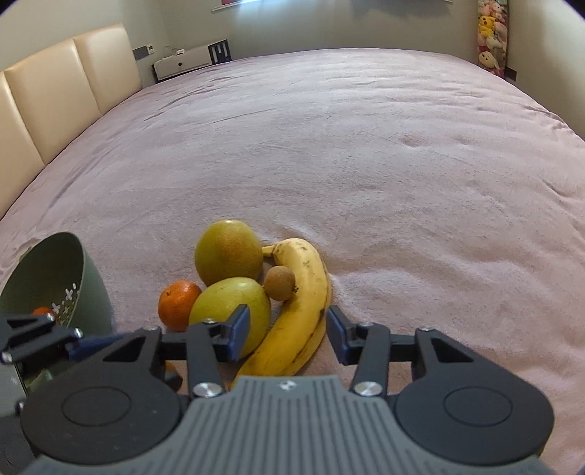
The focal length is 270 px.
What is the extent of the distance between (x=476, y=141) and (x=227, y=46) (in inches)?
81.75

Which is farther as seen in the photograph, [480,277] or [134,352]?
[480,277]

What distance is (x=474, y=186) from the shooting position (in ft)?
0.96

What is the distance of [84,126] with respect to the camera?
0.98 meters

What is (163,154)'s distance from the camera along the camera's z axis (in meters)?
0.51

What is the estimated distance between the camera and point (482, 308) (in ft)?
0.62

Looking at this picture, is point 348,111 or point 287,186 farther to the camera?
point 348,111

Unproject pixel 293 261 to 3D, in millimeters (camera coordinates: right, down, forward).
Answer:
(4, 13, 231)

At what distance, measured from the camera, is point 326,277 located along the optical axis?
22.0cm

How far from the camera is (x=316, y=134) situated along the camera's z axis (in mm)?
440

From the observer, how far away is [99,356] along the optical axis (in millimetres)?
62

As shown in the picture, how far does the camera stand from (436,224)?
261 mm

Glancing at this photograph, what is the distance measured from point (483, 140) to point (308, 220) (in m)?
0.37

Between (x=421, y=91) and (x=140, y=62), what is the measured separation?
1867 mm

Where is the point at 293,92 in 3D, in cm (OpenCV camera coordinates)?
(1.0, -40.2, 63.8)

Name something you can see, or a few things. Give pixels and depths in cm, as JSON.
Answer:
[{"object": "pink bed", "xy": [366, 146], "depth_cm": 38.6}, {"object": "small brown fruit", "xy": [280, 278], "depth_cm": 20.0}]

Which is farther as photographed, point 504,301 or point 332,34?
point 332,34

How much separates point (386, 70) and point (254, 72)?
1.641ft
